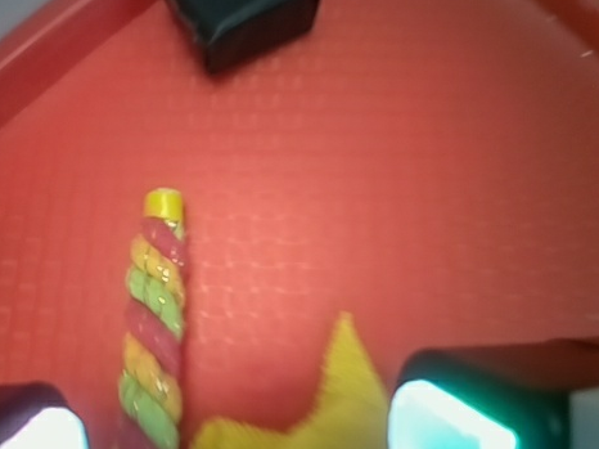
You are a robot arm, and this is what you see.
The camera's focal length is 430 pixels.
Query: I want the one farther from the camera, the spot at (564,31) or the spot at (239,261).
Result: The spot at (564,31).
Query: Depth reading at the spot at (486,139)?
Result: 0.166 m.
Query: Let me know the depth of the spot at (347,329).
Result: 0.136 m.
Query: In three-dimensional space, how far apart are the spot at (564,31) and the spot at (459,242)?
Result: 0.107 m.
Query: Could you work out the distance between the spot at (408,283) and the spot at (239,261)?
Result: 0.058 m.
Query: Please tell me the depth of the spot at (408,283) as seen from the camera.
Result: 0.148 m.
Query: Between the spot at (347,329) and the spot at (107,12), how far is it?
Result: 0.149 m.
Query: Find the distance between the spot at (107,12) and the camera.
Result: 0.159 m.
